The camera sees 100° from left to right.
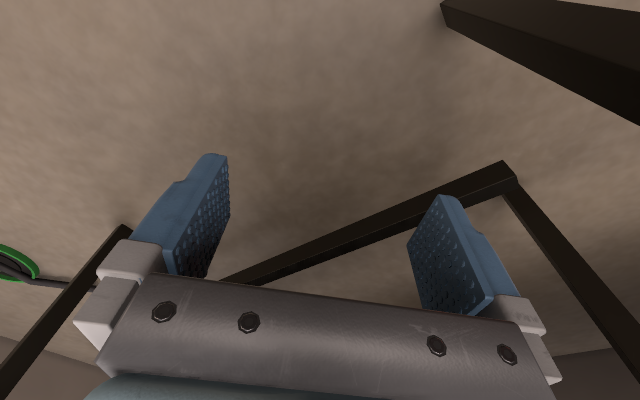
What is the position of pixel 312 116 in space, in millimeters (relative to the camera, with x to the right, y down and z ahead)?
(-20, -227, 729)

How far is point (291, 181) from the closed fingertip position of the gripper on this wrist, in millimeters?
754

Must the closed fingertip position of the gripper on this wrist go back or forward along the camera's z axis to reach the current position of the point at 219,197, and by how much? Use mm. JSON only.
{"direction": "back", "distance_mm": 21}

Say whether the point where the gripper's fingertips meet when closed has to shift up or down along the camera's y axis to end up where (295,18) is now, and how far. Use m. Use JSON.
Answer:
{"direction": "up", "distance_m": 0.399}

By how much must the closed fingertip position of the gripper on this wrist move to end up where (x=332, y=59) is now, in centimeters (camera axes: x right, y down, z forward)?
(2.6, -33.5, 50.4)

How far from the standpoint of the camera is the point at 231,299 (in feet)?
0.20

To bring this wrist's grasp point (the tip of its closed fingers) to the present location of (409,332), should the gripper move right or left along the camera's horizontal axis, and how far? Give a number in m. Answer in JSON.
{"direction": "right", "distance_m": 0.017}

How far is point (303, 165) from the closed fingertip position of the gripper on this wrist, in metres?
0.71

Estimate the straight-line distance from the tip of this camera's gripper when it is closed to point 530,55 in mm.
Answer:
354

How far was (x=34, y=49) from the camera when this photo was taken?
64.8cm

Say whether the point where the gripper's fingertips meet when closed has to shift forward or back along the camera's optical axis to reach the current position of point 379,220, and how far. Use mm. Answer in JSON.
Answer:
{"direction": "forward", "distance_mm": 551}

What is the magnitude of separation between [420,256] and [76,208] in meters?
1.29

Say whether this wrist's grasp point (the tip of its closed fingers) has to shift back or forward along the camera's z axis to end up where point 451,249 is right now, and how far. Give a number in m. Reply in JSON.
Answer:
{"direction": "back", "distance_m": 0.025}

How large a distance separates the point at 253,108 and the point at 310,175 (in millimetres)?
262

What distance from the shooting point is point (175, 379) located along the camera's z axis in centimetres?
5.0

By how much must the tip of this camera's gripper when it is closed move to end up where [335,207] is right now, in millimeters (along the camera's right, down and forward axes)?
(51, 24, 812)

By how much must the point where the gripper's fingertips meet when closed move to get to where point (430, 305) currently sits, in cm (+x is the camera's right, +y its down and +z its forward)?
(4.3, 4.2, -1.7)

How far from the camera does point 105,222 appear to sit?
3.426 feet

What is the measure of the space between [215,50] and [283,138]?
266mm

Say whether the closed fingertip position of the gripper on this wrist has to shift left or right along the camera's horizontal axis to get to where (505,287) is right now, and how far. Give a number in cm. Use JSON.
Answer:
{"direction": "right", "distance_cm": 5.7}
